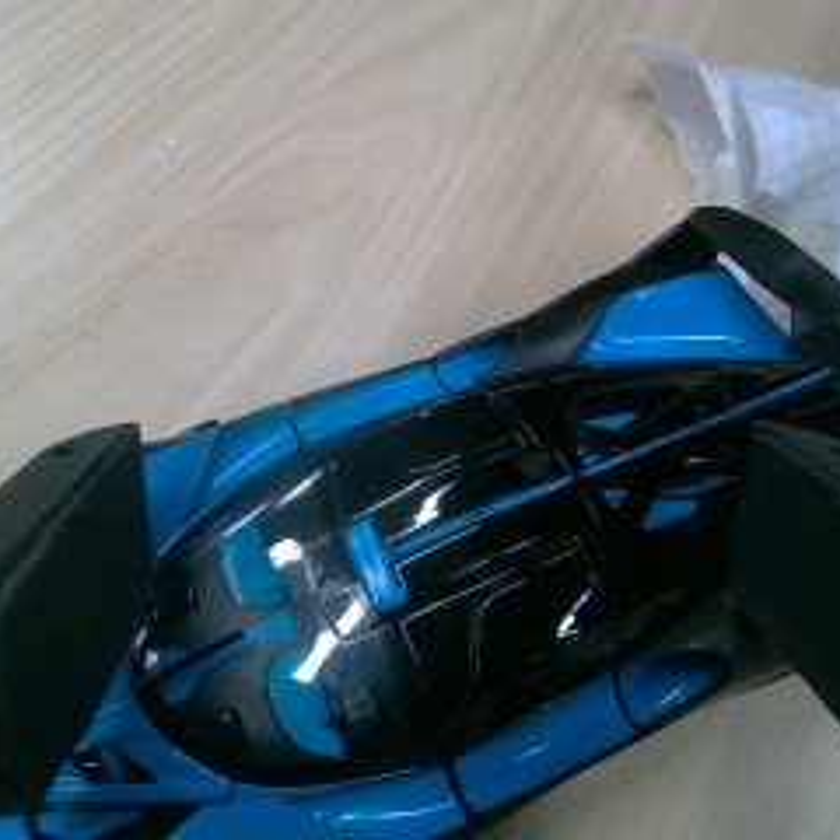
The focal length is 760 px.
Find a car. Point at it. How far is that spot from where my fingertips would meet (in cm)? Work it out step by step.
Where the fingertips would meet: pixel (432, 470), depth ≈ 11.4 cm
Car: pixel (442, 614), depth ≈ 8.6 cm
Forward = object depth - fingertip depth = 8.6 - 11.4 = -2.8 cm
Right of the fingertips ≈ -0.1 cm
Down from the fingertips ≈ 1.4 cm
Distance = √(forward² + right² + down²) = √((-2.8)² + (-0.1)² + 1.4²) = 3.1 cm
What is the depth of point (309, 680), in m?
0.088
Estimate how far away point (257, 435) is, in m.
0.099
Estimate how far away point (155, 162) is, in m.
0.171
